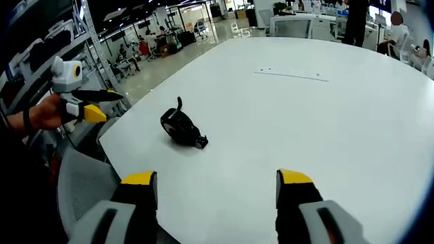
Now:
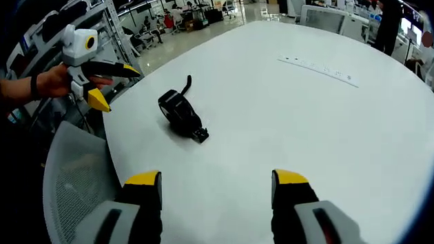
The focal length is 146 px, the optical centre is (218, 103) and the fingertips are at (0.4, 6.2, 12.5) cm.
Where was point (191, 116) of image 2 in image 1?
[191, 128]
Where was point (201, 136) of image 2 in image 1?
[202, 143]
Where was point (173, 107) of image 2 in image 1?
[176, 122]
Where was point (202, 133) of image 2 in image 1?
[203, 140]
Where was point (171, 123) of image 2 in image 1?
[172, 137]
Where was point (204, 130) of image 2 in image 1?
[204, 137]
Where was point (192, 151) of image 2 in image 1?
[196, 158]
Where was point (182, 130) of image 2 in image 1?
[185, 140]
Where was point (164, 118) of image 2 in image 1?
[166, 134]
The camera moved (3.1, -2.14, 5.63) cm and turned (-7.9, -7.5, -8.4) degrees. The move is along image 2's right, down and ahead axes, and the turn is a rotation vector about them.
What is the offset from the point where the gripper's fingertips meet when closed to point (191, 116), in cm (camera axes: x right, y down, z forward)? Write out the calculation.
In image 1: (191, 128)
Lens distortion: small
With the camera's turn undone = (191, 128) rotated by (7.9, 7.5, 8.4) degrees = (209, 105)
Parallax in x = 209 − 191 = 18 px
Pixels from centre = 209 − 218 = -9 px
Depth = (focal length × move right − pixels from centre × move ahead) ÷ parallax = (146 × 3.1 − (-9) × 5.63) ÷ 18 = (452.6 − (-50.67)) ÷ 18 = 503.27 ÷ 18 = 28.0 cm
Right of the camera = (x − centre x) × depth ÷ focal length = (191 − 218) × 28.0 ÷ 146 = -5.2 cm
Down from the camera = (y − centre y) × depth ÷ focal length = (116 − 103) × 28.0 ÷ 146 = 2.5 cm
Offset = (right, down, depth) − fingertips = (-5.2, 2.5, 28.0) − (0.4, 6.2, 12.5) = (-5.6, -3.7, 15.5) cm
If I closed now, would that point be between the fingertips? no
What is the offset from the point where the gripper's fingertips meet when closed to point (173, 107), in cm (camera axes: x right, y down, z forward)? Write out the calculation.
In image 1: (176, 122)
Lens distortion: small
With the camera's turn undone = (176, 122) rotated by (7.9, 7.5, 8.4) degrees = (195, 97)
Parallax in x = 195 − 173 = 22 px
Pixels from centre = 195 − 218 = -23 px
Depth = (focal length × move right − pixels from centre × move ahead) ÷ parallax = (146 × 3.1 − (-23) × 5.63) ÷ 22 = (452.6 − (-129.49)) ÷ 22 = 582.09 ÷ 22 = 26.5 cm
Right of the camera ≈ -8.4 cm
Down from the camera ≈ 0.8 cm
Offset = (right, down, depth) − fingertips = (-8.4, 0.8, 26.5) − (0.4, 6.2, 12.5) = (-8.8, -5.4, 14.0) cm
If I closed now, would that point be between the fingertips? no
